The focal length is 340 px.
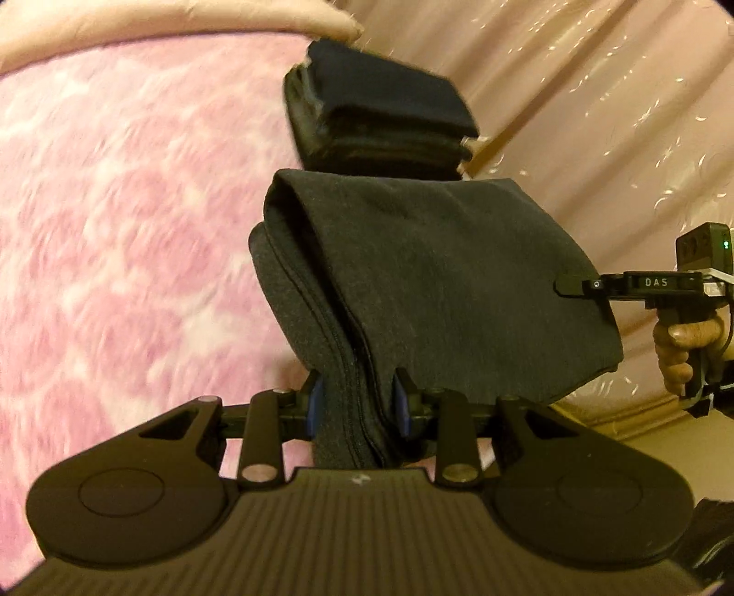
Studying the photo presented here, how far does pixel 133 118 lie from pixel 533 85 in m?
1.15

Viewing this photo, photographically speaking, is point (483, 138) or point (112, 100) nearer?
point (112, 100)

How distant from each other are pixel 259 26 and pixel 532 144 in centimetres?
99.9

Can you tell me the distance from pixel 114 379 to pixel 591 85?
1.40 meters

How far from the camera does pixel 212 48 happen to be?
0.59m

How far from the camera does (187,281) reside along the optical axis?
1.195 ft

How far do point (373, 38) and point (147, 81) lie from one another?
124.3 centimetres

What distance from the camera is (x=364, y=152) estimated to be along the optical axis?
53.1 centimetres

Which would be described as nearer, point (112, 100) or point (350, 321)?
point (350, 321)

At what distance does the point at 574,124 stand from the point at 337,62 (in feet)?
2.94

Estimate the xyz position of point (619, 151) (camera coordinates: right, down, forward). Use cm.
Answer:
(82.7, -46.0, 80.3)

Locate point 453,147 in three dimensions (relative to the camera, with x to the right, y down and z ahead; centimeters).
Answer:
(16.7, -27.2, 57.9)

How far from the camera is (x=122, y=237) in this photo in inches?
13.53

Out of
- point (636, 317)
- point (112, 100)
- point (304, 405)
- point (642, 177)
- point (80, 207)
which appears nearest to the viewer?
point (304, 405)

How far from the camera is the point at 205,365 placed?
1.085ft

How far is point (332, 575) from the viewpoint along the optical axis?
3.5 centimetres

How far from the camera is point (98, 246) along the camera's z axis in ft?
1.06

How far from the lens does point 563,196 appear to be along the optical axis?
3.342ft

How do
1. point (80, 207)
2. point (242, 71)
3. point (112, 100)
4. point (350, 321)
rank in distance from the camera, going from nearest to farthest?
1. point (350, 321)
2. point (80, 207)
3. point (112, 100)
4. point (242, 71)

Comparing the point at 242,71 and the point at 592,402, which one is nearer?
the point at 242,71

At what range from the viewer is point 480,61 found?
1.02 meters

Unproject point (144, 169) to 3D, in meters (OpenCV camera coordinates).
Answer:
(-0.318, -0.180, 0.395)

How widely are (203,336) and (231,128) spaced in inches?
14.58
